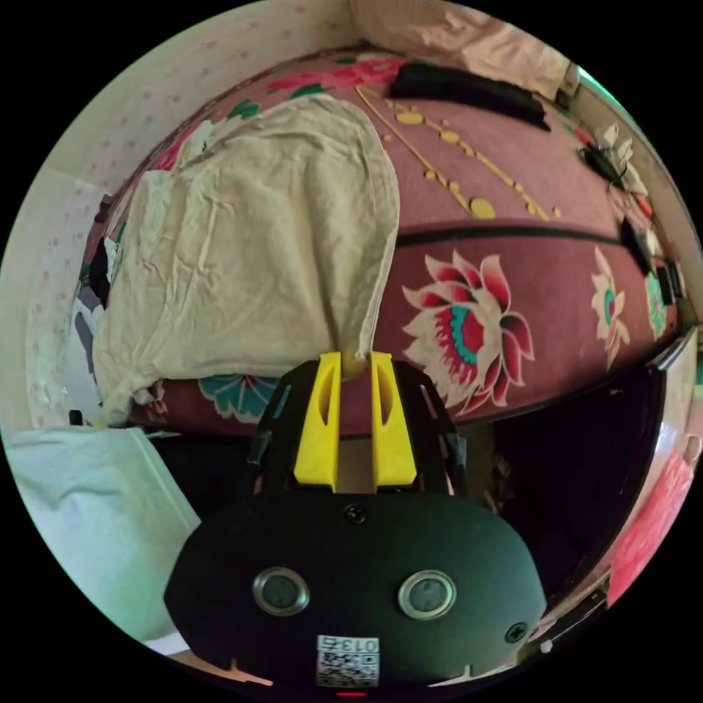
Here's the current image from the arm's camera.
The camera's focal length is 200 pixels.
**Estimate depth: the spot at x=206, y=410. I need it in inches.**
about 12.5 inches

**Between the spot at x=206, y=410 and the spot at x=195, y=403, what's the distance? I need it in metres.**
about 0.033 metres

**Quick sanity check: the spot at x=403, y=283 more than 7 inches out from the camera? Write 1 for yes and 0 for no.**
1

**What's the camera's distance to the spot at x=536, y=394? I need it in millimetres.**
about 211 millimetres

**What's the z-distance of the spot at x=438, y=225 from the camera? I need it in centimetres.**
about 22.6 centimetres

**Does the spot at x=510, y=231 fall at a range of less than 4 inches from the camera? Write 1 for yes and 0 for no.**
0

